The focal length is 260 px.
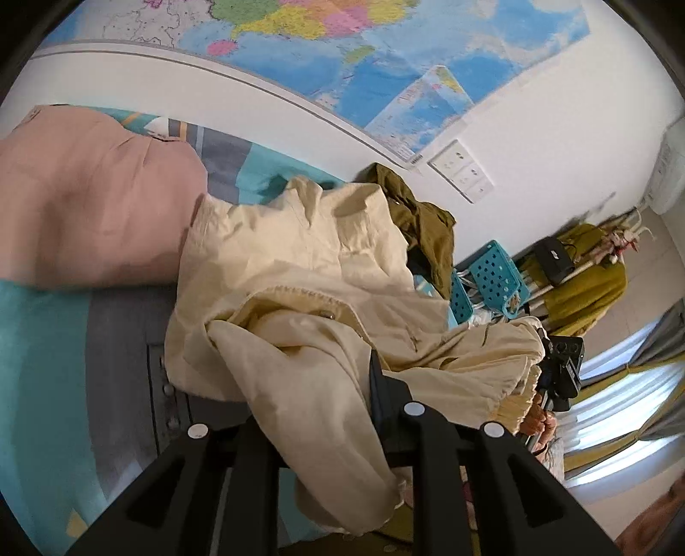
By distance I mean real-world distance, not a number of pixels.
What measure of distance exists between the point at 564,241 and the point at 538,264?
0.617 ft

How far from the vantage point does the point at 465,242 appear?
0.88 meters

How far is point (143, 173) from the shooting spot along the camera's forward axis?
0.655 ft

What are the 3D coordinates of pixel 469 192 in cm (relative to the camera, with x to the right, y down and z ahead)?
(34.3, -27.2, 61.4)

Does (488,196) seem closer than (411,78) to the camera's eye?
No

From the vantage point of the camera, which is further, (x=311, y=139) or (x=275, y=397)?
(x=311, y=139)

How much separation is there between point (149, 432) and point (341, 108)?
1.607 ft

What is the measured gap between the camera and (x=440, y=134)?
42.8cm

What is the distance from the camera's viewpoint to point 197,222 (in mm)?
224

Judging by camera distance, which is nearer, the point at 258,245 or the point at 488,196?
the point at 258,245

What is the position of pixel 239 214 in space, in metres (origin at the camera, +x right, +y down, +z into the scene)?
(-0.109, -0.084, 0.259)

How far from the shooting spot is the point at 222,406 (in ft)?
0.72

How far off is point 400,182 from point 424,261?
0.19 m

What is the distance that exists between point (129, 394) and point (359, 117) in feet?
1.61

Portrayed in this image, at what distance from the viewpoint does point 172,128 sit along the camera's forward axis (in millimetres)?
274

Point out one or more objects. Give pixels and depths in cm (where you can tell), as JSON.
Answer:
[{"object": "blue basket", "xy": [497, 278], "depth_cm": 90.0}, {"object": "pink garment", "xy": [86, 205]}, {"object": "clothes rack", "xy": [582, 269]}, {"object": "large cream garment", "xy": [308, 274]}]

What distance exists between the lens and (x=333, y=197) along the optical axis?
434 mm

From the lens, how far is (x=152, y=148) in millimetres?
222
